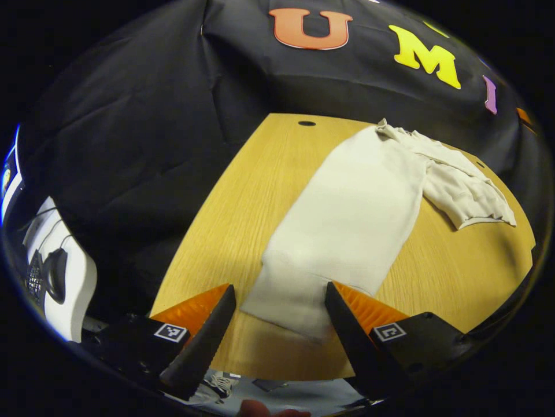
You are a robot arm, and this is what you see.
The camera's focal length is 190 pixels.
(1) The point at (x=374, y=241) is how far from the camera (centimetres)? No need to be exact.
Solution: about 17 cm
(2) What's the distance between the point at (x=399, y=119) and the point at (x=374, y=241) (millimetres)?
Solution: about 670 mm
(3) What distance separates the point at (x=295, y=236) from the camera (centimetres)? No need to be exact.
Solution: about 18 cm
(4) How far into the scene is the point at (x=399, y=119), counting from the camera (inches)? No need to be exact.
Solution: about 20 in
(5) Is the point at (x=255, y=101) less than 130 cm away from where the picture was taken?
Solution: yes
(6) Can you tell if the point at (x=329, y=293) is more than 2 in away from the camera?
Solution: yes
